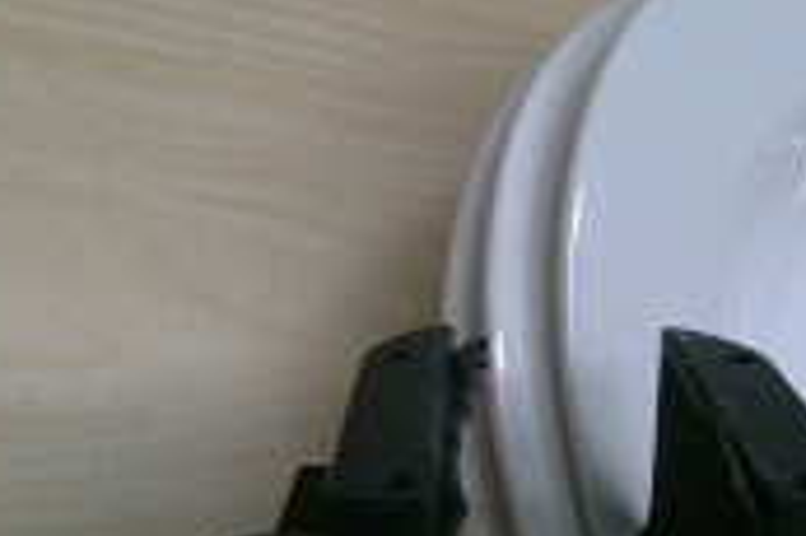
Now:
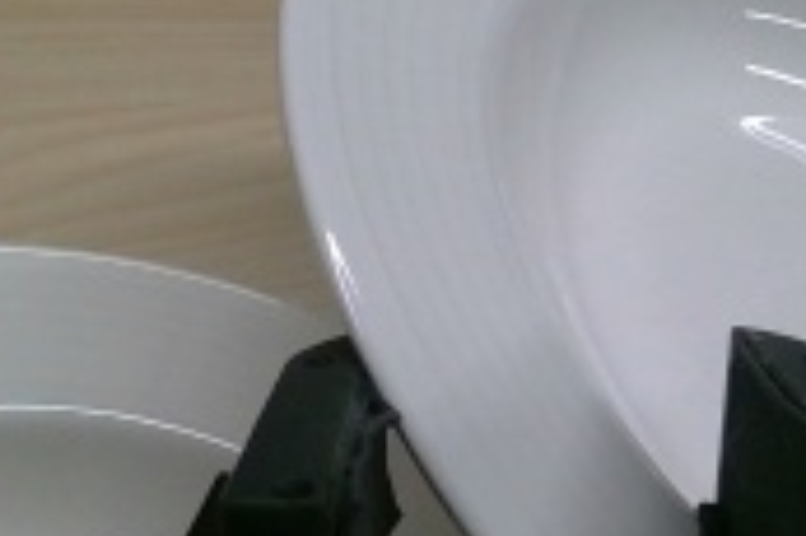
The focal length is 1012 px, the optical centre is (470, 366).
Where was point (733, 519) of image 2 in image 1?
on the gripper
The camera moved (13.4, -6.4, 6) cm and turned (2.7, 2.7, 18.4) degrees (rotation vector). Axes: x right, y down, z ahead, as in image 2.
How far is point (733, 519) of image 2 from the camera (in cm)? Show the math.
In image 1: it moves with the camera, so can't triangulate
Depth by eye ≈ 9.3 cm
